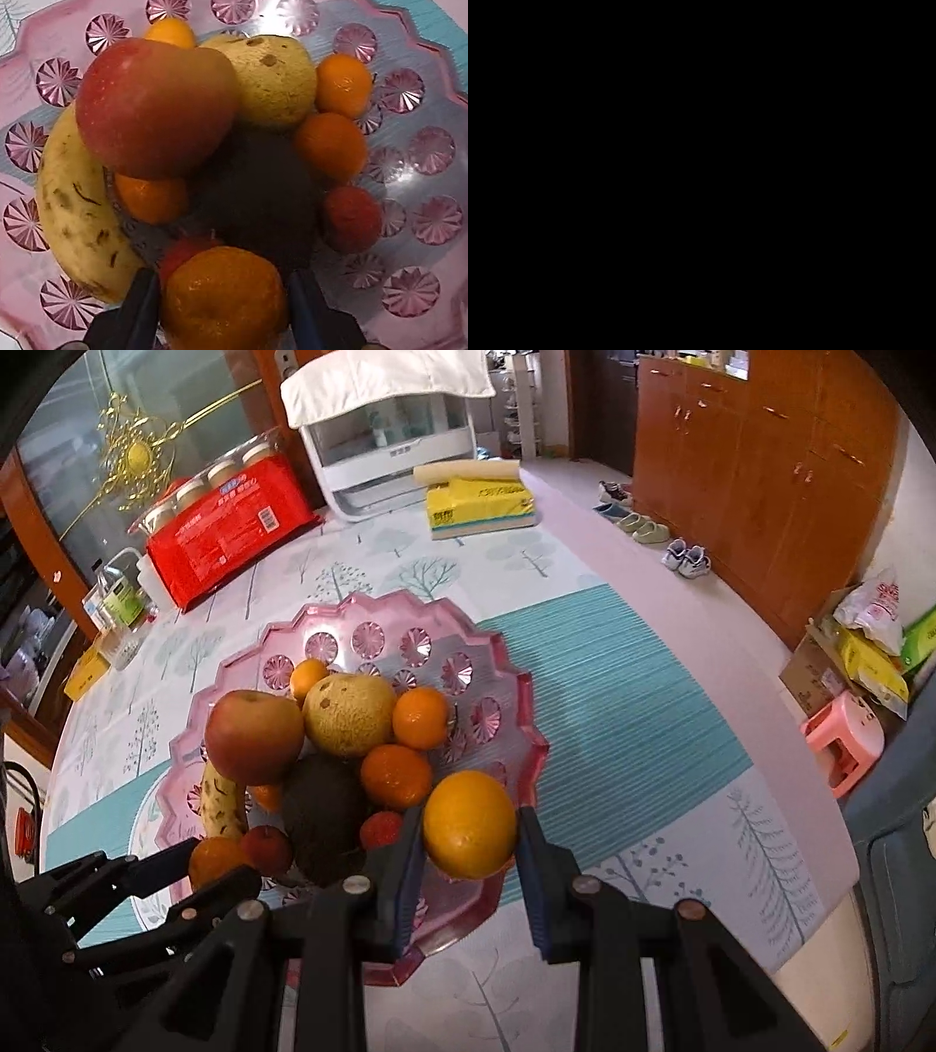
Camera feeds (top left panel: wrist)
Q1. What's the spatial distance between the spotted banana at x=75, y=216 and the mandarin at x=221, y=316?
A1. 82 millimetres

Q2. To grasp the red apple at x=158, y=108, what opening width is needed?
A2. 65 millimetres

